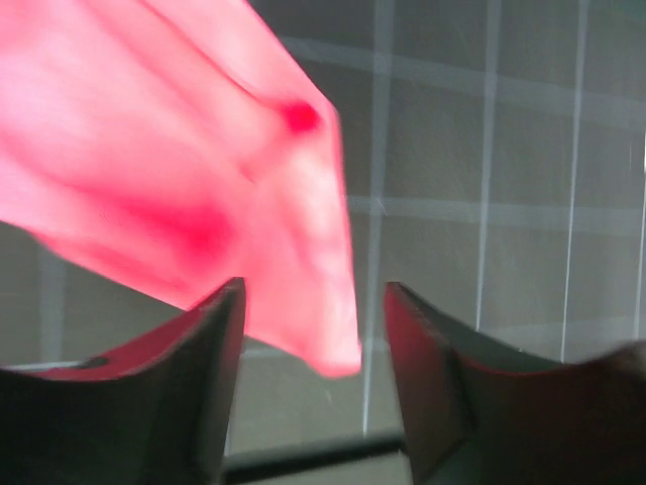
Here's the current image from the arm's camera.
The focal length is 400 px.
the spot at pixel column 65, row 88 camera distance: 22 cm
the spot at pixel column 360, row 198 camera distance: 30 cm
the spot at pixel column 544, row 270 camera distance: 36 cm
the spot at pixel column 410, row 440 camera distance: 10 cm
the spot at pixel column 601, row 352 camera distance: 39 cm
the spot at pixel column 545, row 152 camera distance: 36 cm
